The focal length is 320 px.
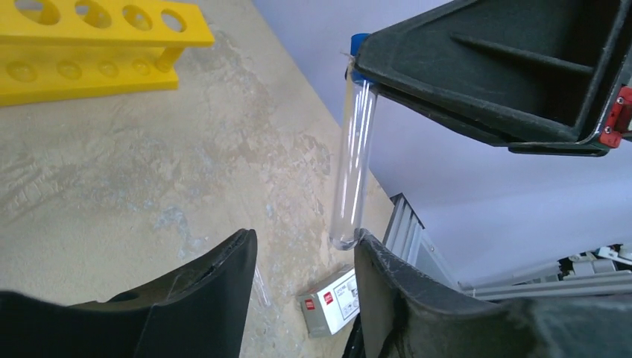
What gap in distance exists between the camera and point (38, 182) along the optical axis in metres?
0.245

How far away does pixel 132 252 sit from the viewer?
27.8cm

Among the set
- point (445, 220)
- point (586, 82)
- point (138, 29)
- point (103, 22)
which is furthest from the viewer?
point (445, 220)

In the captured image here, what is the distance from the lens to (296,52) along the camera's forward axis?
21.61 inches

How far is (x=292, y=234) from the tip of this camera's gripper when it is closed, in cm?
27.9

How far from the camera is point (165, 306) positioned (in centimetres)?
6.1

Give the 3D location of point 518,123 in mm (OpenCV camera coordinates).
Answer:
(69, -20, 111)

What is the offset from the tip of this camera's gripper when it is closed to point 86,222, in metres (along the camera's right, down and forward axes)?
(-0.185, 0.008, 0.112)

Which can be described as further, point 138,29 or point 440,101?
point 138,29

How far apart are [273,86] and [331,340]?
0.367 metres

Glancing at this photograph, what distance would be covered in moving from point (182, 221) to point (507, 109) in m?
0.298

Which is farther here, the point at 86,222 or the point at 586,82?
the point at 86,222

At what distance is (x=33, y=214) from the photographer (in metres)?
0.238

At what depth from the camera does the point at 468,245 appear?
2.203 feet

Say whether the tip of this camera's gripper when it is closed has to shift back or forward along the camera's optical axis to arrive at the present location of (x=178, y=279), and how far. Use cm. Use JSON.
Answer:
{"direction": "back", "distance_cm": 6.3}

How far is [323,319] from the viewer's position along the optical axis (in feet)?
1.240

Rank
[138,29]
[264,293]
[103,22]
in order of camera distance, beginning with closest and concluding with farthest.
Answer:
1. [103,22]
2. [138,29]
3. [264,293]

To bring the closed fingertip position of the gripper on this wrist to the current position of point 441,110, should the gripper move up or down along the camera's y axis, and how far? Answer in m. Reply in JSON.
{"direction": "up", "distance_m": 0.054}

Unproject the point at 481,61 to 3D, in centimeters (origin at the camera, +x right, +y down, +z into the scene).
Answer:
(5.9, -4.4, 11.6)

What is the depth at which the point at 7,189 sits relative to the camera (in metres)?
0.231

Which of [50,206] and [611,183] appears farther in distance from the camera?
[611,183]

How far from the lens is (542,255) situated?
0.639 metres

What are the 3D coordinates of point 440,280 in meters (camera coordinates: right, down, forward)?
(0.252, 0.208, 0.673)

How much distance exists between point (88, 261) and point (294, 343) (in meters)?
0.232

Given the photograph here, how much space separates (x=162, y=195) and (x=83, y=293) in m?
0.103

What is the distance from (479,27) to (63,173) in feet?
1.009

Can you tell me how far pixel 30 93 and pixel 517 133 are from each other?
33.2cm
